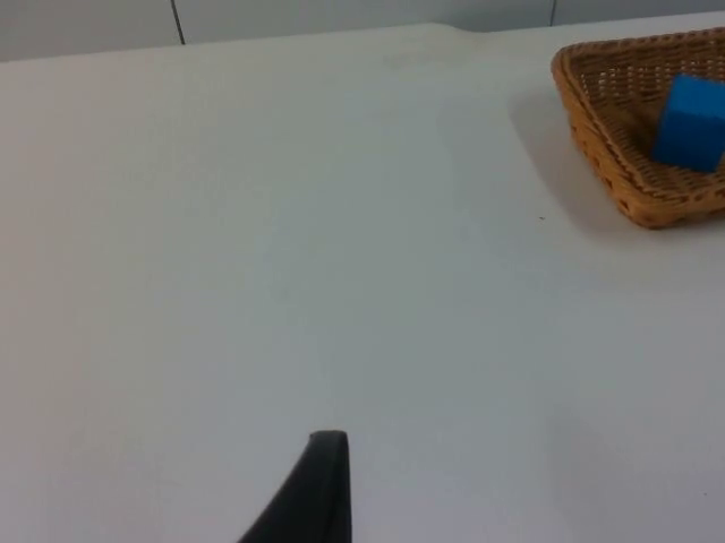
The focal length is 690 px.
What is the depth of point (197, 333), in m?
0.489
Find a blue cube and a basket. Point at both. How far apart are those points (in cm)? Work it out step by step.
Blue cube: at (691, 138), depth ≈ 54.5 cm
Basket: at (613, 84), depth ≈ 61.3 cm
Gap across the image ≈ 7.2 cm
Depth gap = 61.3 - 54.5 = 6.8 cm
Straight-line distance = sqrt(gap across the image^2 + depth gap^2) = sqrt(7.2^2 + 6.8^2) = 9.9 cm
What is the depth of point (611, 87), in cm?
61.3
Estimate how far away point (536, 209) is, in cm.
56.5
